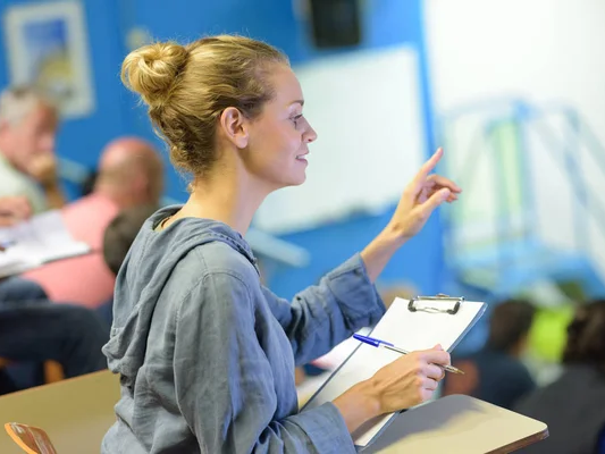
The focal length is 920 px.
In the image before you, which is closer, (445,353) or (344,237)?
(445,353)

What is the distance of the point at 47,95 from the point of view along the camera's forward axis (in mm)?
4665

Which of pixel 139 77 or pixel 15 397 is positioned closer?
pixel 139 77

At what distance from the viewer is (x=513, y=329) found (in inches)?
143

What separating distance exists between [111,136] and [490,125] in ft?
8.31

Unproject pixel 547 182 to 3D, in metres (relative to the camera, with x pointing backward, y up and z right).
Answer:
(-6.45, 0.32, 1.73)

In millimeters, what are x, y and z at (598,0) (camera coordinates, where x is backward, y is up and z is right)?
(-6423, 1589, 2079)

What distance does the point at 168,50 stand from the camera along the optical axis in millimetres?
1480

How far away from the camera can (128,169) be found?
3546mm

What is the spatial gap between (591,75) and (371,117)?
191 centimetres

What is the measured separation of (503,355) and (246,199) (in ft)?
7.44

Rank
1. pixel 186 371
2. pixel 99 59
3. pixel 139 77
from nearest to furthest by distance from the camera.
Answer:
pixel 186 371
pixel 139 77
pixel 99 59

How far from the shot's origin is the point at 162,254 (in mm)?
1405

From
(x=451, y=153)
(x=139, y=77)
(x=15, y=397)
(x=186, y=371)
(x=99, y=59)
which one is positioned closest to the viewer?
(x=186, y=371)

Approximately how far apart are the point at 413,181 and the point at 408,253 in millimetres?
4131

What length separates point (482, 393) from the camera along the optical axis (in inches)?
130

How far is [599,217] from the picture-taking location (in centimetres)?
661

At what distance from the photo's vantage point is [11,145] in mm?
3731

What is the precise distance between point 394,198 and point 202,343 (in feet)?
15.0

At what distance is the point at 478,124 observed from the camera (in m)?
6.24

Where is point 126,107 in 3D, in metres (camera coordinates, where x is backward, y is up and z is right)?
(-4.97, 0.65, -0.95)

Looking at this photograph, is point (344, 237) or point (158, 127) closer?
point (158, 127)

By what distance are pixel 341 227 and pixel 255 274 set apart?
4.33 metres
